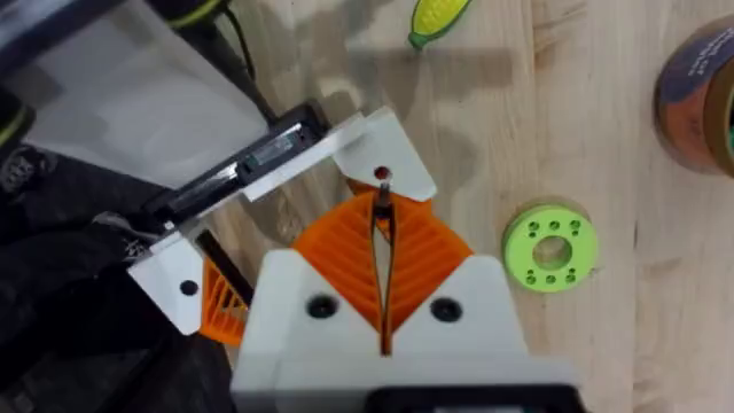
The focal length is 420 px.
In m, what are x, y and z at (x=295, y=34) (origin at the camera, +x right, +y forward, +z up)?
(-0.069, 0.375, 0.148)

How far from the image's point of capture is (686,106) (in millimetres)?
336

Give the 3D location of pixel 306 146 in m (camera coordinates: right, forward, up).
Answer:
(-0.033, 0.210, 0.027)

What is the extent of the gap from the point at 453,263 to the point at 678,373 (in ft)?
1.640

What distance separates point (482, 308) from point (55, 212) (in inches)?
61.59

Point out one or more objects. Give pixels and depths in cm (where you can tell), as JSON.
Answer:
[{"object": "screw", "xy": [383, 195]}, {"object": "bucket", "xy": [694, 109], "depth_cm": 32.8}]

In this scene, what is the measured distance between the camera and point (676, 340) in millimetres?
462

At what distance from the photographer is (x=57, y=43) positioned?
0.107m

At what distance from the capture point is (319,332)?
0.361 feet

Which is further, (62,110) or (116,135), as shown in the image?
(116,135)

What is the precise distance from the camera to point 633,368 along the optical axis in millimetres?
474

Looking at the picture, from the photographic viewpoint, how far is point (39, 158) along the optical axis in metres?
1.197

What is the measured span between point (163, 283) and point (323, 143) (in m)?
0.125

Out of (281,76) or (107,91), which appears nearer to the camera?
(107,91)

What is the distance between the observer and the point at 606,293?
1.463 feet

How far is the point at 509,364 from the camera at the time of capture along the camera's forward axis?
3.93 inches

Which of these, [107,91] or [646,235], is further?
[646,235]

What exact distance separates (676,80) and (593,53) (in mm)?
69
